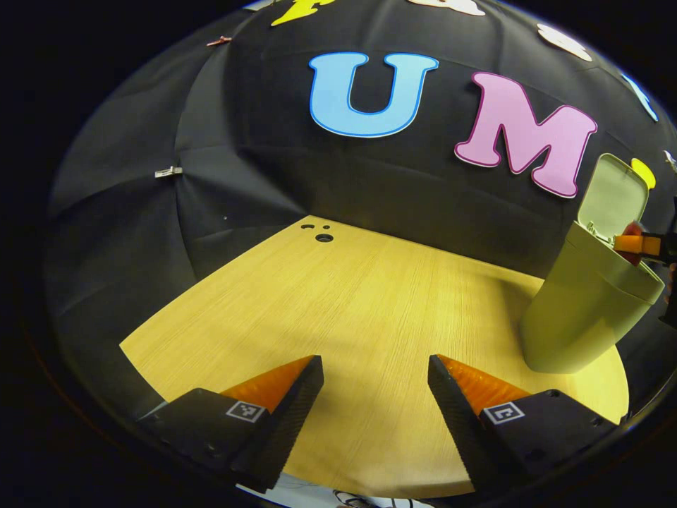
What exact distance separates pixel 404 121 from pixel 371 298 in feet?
1.58

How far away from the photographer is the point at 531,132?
0.31m

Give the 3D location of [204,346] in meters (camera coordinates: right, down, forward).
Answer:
(-0.234, 0.170, 0.304)

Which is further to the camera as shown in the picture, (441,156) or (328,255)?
(328,255)

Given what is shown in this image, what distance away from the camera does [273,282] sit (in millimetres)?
482

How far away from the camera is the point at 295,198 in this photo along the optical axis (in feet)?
2.41

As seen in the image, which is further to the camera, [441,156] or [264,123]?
[264,123]

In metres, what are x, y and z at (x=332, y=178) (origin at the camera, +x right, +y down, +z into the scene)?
(-0.024, -0.253, 0.634)

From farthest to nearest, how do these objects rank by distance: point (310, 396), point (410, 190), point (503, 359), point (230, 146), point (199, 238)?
1. point (199, 238)
2. point (230, 146)
3. point (410, 190)
4. point (503, 359)
5. point (310, 396)

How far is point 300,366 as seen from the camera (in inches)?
5.17

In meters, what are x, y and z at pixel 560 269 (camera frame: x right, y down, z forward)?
(0.394, 0.030, 0.256)

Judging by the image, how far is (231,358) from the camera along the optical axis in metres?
0.29

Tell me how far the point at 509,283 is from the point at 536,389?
38.3 cm

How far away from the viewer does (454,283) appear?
1.681 ft

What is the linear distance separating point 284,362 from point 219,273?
1.003 feet

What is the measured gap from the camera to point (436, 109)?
398mm

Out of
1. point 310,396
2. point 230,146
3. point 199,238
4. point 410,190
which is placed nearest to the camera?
point 310,396

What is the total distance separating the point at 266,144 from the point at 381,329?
684 mm

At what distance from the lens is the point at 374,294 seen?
18.43 inches

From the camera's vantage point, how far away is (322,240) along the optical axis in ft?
2.21

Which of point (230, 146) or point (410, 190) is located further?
point (230, 146)

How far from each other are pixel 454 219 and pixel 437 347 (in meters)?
0.40

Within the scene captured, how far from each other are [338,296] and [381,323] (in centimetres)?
11.0
